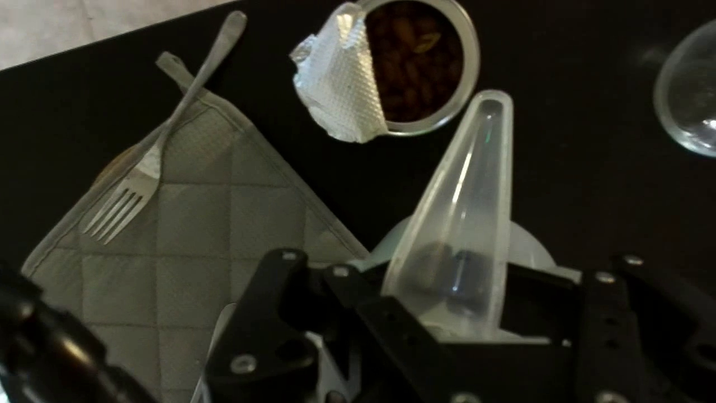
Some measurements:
Estimate the camera's range to the can. In inches, please. Round it. Number only. 9
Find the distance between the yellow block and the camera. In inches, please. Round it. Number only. No yellow block visible
